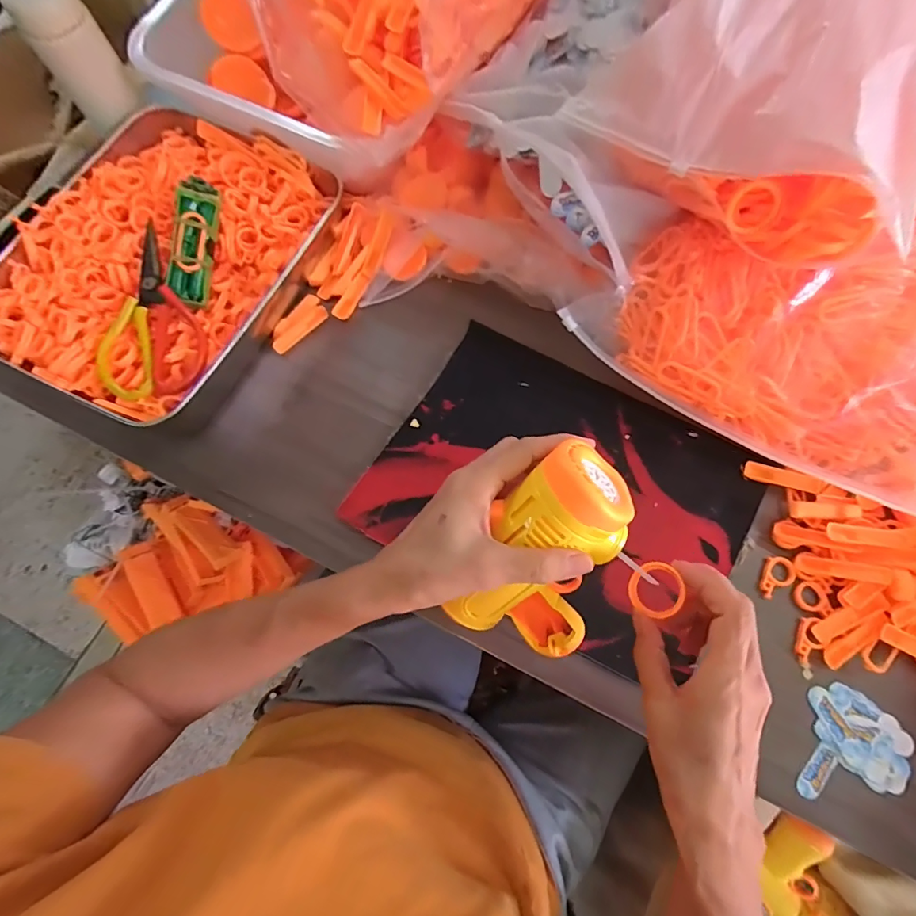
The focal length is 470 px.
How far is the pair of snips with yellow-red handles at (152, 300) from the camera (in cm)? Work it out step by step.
Opposite edges: (149, 222), (149, 397)
True span ≈ 15.1 cm
Apparent span = 397 - 222 = 175 px
Depth = focal length · true span / apparent span = 470 · 15.1 / 175 = 40.6 cm
